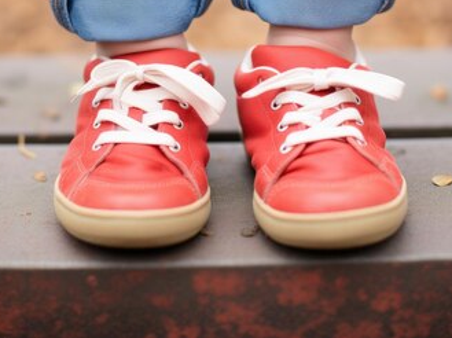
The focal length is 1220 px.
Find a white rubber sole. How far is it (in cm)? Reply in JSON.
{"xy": [132, 223], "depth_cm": 52.8}
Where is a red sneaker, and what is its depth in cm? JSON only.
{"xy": [319, 147], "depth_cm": 55.7}
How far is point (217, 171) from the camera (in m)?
0.617
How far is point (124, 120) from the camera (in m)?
0.572
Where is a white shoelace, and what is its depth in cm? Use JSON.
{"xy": [324, 102], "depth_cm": 57.5}
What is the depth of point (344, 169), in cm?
54.3
